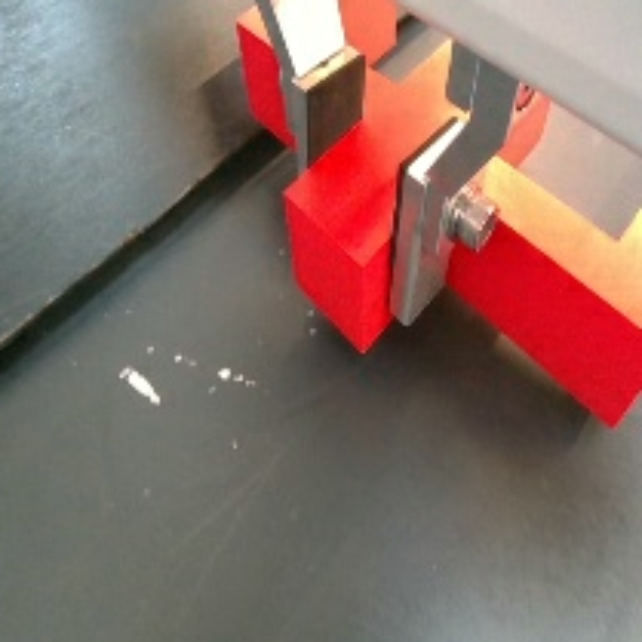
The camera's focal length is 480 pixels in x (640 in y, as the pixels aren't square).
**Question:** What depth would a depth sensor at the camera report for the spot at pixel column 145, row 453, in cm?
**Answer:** About 14.6 cm

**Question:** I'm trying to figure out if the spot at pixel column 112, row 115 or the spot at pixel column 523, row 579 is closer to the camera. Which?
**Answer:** The spot at pixel column 523, row 579

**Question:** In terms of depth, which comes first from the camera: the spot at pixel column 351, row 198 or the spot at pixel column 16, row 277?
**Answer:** The spot at pixel column 351, row 198

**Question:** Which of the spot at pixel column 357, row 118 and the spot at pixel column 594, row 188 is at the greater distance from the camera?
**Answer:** The spot at pixel column 594, row 188

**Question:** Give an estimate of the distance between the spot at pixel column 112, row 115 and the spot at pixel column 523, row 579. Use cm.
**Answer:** About 17.7 cm

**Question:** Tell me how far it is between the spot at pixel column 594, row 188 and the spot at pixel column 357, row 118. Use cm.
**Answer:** About 10.2 cm

